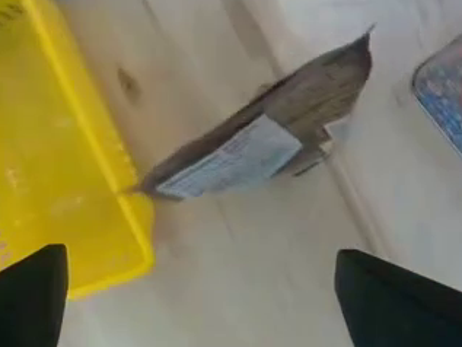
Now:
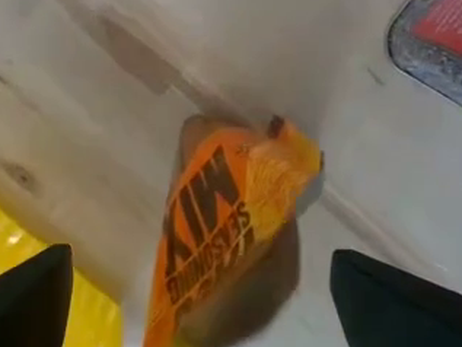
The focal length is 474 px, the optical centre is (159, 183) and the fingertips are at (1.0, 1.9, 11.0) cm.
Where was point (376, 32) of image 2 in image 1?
[408, 69]
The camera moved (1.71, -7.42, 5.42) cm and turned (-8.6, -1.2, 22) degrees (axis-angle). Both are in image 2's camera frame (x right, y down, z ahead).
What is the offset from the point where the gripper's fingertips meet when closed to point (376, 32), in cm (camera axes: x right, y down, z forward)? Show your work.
In image 1: (408, 69)
Lens distortion: small
Corrected for the turn = (408, 69) rotated by (8.6, 1.2, -22) degrees = (357, -106)
Parallax in y = -106 - 32 = -138 px
Pixels from centre = -106 - 183 = -289 px
Depth = (focal length * move down - pixels from centre * move ahead) / parallax = (474 * (-7.42) - (-289) * 5.42) / (-138) = (-3517.08 - (-1566.38)) / (-138) = -1950.7 / (-138) = 14.1 cm
Right of the camera = (x - centre x) * depth / focal length = (376 - 159) * 14.1 / 474 = 6.5 cm
Down from the camera = (y - centre y) * depth / focal length = (32 - 183) * 14.1 / 474 = -4.5 cm
Offset = (right, down, depth) - fingertips = (6.5, -4.5, 14.1) - (1.0, 1.9, 11.0) = (5.5, -6.4, 3.1) cm
Between the fingers? no
